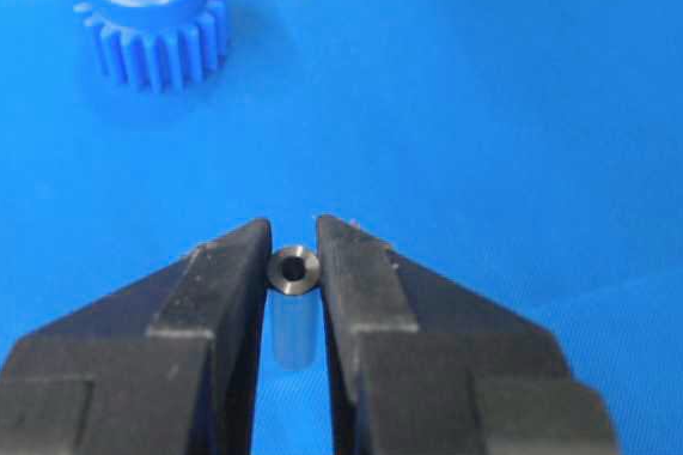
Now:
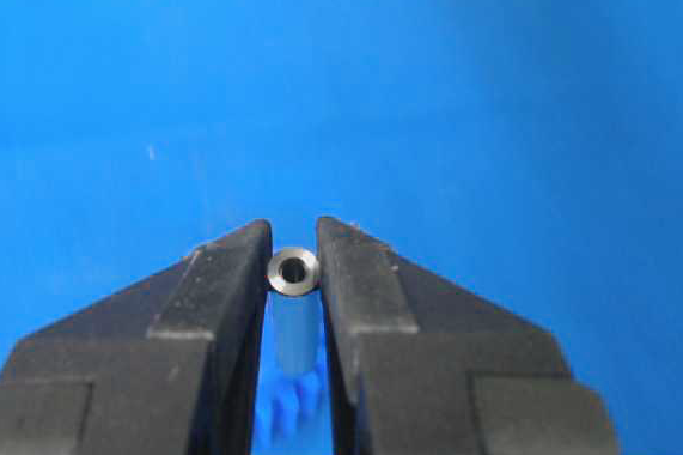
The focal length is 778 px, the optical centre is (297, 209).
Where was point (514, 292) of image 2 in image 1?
out of view
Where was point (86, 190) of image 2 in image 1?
out of view
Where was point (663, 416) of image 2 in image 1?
[483, 63]
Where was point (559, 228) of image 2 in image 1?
out of view
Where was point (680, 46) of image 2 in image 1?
out of view
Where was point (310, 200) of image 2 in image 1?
out of view
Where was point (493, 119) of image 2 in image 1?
out of view
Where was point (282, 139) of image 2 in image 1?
out of view
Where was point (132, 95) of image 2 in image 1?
out of view
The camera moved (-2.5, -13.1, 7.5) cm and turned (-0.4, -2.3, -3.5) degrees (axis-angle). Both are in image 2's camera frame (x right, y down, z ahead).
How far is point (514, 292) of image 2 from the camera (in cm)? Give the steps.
Same point in image 1: out of view, so can't triangulate
Depth ≈ 29.0 cm
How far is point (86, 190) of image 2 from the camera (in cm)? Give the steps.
Same point in image 1: out of view, so can't triangulate
Depth ≈ 31.1 cm
